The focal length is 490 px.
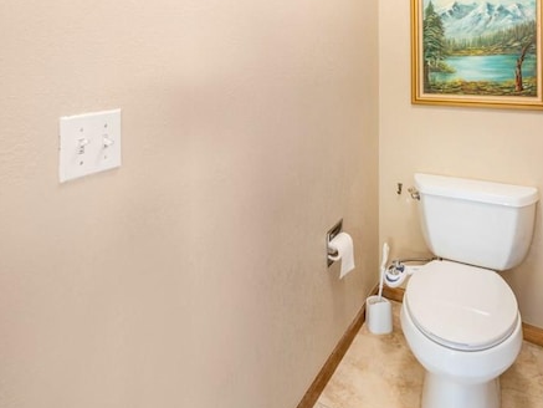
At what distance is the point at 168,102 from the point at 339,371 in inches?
57.1

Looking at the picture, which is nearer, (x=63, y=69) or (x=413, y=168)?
(x=63, y=69)

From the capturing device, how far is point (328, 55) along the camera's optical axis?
5.83 ft

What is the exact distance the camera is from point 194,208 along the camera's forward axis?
112 centimetres

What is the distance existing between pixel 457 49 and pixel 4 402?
2099 millimetres

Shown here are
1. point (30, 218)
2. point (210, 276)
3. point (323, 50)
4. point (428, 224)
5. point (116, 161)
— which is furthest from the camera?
point (428, 224)

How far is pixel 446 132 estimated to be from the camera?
87.7 inches

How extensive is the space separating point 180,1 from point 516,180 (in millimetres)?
1676

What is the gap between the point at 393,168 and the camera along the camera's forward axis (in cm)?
239

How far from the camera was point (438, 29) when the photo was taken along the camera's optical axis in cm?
217

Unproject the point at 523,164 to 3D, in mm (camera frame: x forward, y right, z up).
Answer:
(2067, 1087, 169)

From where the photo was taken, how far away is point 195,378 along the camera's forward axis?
3.88ft

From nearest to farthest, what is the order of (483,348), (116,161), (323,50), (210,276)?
1. (116,161)
2. (210,276)
3. (483,348)
4. (323,50)

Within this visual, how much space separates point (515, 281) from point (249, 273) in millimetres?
1456

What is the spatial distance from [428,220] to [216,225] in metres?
1.22

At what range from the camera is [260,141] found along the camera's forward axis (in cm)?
137

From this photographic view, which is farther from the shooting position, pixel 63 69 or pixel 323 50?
pixel 323 50

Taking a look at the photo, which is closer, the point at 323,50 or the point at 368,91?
the point at 323,50

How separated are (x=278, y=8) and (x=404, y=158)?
119 centimetres

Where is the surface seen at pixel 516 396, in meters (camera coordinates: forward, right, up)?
(1.86, 0.94, -0.74)

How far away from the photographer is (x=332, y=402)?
6.10 ft

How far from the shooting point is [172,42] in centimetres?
101

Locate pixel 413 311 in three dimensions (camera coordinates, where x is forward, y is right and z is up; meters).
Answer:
(1.64, 0.48, -0.36)
